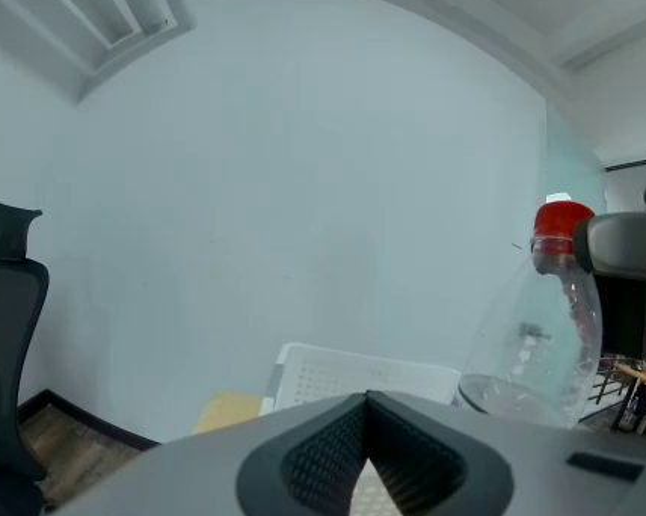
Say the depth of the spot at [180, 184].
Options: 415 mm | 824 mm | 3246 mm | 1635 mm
824 mm
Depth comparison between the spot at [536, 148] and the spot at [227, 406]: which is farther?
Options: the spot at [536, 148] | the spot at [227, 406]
the spot at [536, 148]
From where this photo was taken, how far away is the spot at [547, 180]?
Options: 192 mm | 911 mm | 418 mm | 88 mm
911 mm
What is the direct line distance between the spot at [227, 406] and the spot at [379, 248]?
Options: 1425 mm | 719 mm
719 mm
